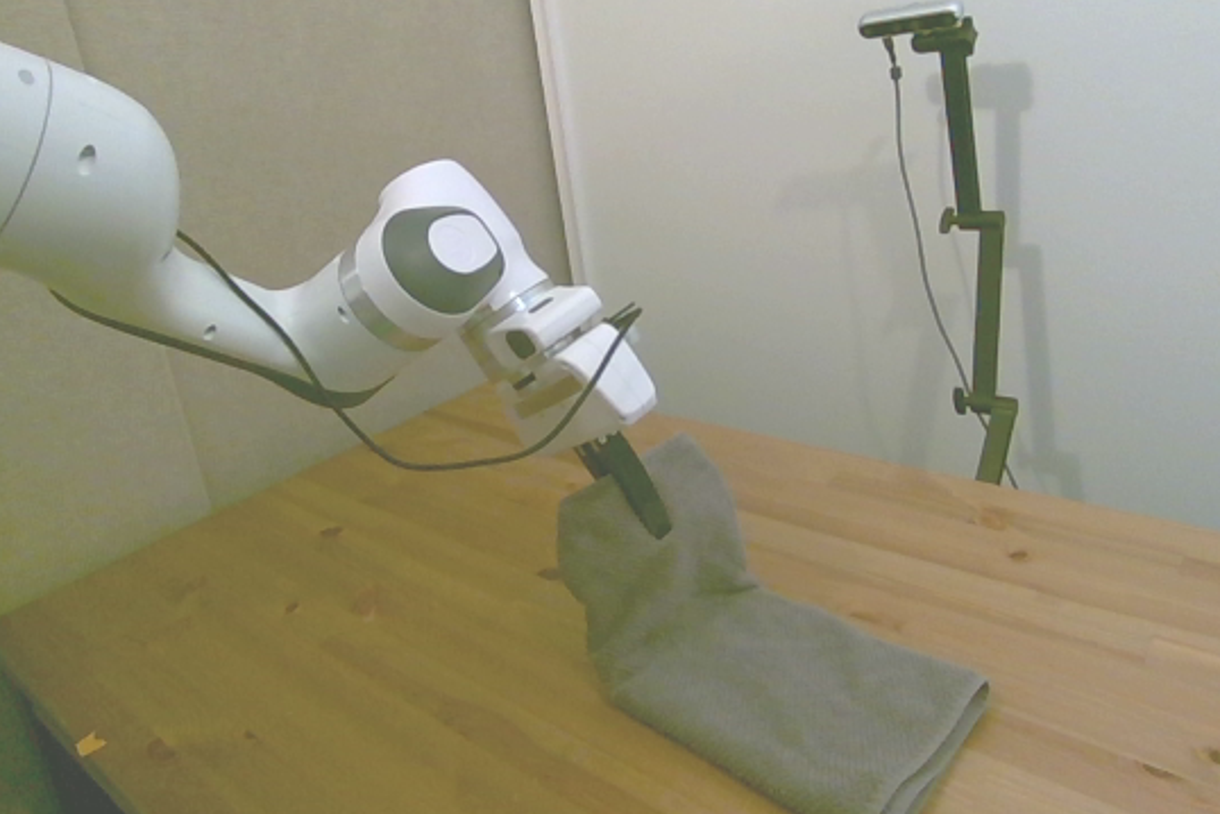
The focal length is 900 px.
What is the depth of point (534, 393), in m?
0.742
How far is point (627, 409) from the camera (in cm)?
64.2
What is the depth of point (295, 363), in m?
0.642
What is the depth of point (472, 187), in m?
0.711
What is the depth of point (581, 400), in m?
0.677
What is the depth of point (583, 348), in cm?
64.8
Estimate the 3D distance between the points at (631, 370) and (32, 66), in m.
0.400
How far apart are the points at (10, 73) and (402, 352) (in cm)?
29.2
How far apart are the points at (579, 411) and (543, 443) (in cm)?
9.9
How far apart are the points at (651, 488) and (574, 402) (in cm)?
10.4
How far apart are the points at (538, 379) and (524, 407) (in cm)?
7.6
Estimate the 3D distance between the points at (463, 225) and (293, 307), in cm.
13.7
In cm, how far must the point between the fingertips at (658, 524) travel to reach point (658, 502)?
2.0
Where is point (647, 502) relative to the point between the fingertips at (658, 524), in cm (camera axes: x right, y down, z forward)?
-0.9, -2.1, -1.0
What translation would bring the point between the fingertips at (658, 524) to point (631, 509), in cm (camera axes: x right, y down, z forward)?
-2.2, -1.4, -0.5
